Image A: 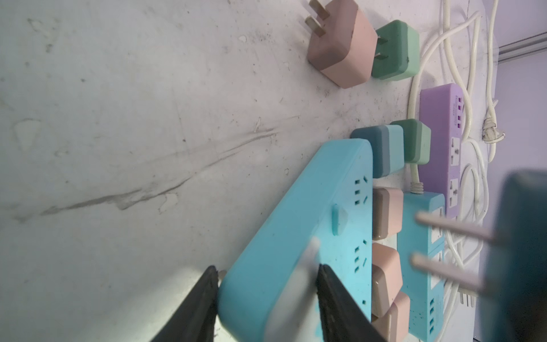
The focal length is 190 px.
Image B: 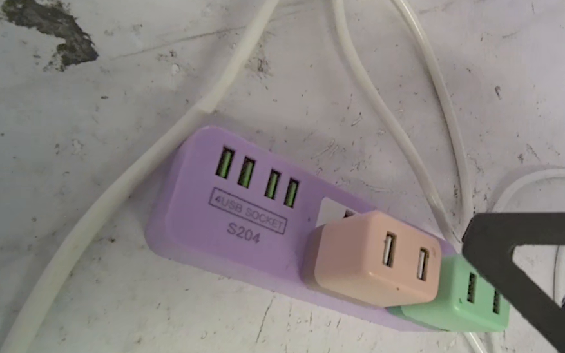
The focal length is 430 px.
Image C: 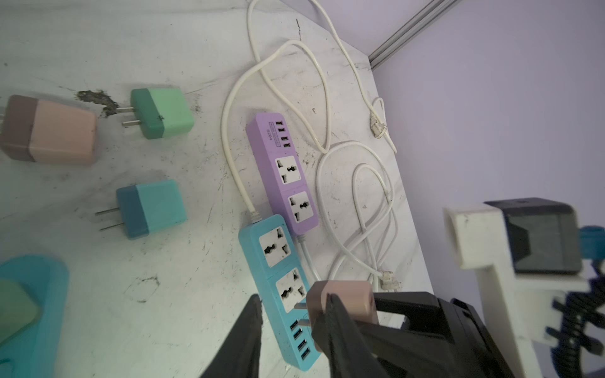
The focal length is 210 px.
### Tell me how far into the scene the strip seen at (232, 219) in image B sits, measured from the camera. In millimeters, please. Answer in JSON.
{"answer_mm": 184}

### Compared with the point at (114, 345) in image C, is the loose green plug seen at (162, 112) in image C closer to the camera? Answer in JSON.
{"answer": false}

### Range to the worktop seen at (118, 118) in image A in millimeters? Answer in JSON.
{"answer_mm": 87}

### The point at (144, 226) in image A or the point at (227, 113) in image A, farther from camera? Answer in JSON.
{"answer": "point at (227, 113) in image A"}

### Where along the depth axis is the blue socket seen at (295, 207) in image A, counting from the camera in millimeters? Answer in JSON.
{"answer_mm": 109}

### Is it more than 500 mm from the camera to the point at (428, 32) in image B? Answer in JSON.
{"answer": false}

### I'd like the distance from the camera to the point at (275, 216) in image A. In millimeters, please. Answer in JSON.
{"answer_mm": 109}

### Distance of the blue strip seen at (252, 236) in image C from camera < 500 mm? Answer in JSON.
{"answer": true}

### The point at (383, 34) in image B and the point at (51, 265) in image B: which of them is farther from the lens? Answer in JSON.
{"answer": "point at (383, 34) in image B"}

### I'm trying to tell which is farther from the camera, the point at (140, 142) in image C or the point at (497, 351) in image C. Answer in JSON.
{"answer": "point at (140, 142) in image C"}

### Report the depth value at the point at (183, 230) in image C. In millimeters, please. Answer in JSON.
{"answer_mm": 221}

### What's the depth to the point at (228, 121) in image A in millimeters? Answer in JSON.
{"answer_mm": 115}

